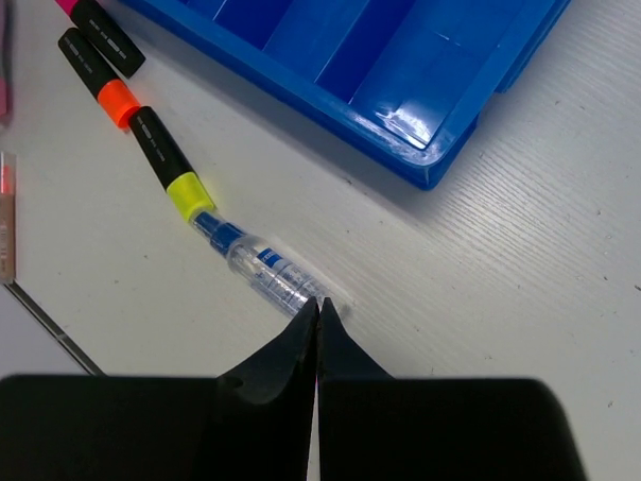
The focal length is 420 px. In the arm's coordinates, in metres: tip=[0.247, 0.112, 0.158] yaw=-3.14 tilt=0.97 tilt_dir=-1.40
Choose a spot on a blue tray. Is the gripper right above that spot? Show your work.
Blue tray: at (398, 76)
Where the gripper would land: (377, 299)
Gap right in the picture ≈ 0.015 m
Gap up in the picture ≈ 0.154 m
Picture right, in the arm's axes = (cos(yaw), sin(yaw)) = (cos(-3.14), sin(-3.14)) = (-1.000, -0.002)
Picture up, in the arm's axes = (-sin(yaw), cos(yaw)) = (0.002, -1.000)
Move = gap right × picture right + gap up × picture up = 0.015 × (-1.000, -0.002) + 0.154 × (0.002, -1.000) = (-0.015, -0.154) m
Goal = tip + move = (0.247, 0.112) + (-0.015, -0.154) = (0.232, -0.042) m
Distance to move = √((-0.015)² + (-0.154)²) = 0.155 m
Lined up (within 0.02 m)? 0.155 ≥ 0.02, so no
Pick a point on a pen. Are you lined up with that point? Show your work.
Pen: at (87, 15)
Where the gripper would land: (377, 299)
Gap right in the picture ≈ -0.241 m
Gap up in the picture ≈ 0.231 m
Picture right, in the arm's axes = (cos(yaw), sin(yaw)) = (cos(-3.14), sin(-3.14)) = (-1.000, -0.002)
Picture up, in the arm's axes = (-sin(yaw), cos(yaw)) = (0.002, -1.000)
Move = gap right × picture right + gap up × picture up = -0.241 × (-1.000, -0.002) + 0.231 × (0.002, -1.000) = (0.241, -0.231) m
Goal = tip + move = (0.247, 0.112) + (0.241, -0.231) = (0.488, -0.119) m
Distance to move = √(0.241² + (-0.231)²) = 0.334 m
Lined up (within 0.02 m)? 0.334 ≥ 0.02, so no
